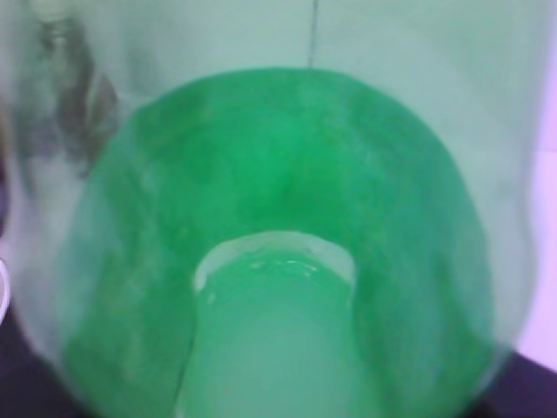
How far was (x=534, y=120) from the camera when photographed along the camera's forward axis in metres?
0.394

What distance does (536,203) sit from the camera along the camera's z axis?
0.336 m

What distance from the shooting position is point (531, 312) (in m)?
0.278

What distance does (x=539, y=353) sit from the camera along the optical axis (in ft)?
0.856

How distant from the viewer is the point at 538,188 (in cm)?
34.6

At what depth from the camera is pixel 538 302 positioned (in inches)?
11.11

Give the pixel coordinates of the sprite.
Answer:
(287,174)

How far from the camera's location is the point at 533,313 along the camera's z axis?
0.910 feet
